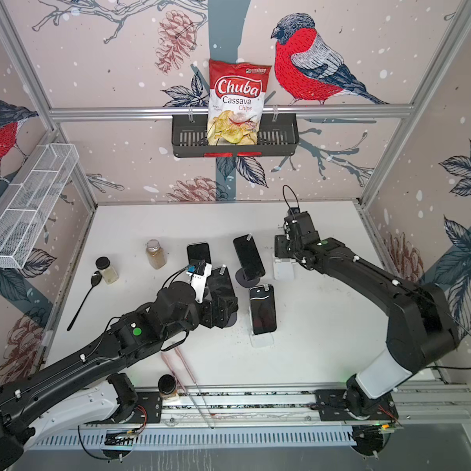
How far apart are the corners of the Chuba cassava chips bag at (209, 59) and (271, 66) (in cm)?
18.5
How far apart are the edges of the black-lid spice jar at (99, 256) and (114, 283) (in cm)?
10.9
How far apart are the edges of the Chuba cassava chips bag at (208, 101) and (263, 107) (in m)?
0.167
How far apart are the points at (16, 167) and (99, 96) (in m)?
0.335
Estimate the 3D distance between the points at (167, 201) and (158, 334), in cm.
79.4
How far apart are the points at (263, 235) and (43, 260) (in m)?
0.786
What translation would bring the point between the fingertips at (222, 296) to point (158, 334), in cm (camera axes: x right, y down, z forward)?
-12.8, 2.8, -18.4
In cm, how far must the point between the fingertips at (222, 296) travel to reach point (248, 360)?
24.8
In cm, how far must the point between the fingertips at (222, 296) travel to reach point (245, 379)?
26.0
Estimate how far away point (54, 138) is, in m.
0.958
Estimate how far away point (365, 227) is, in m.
1.165
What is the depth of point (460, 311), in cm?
79.2
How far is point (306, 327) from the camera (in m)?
0.889
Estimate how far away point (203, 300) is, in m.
0.639
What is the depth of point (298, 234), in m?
0.717
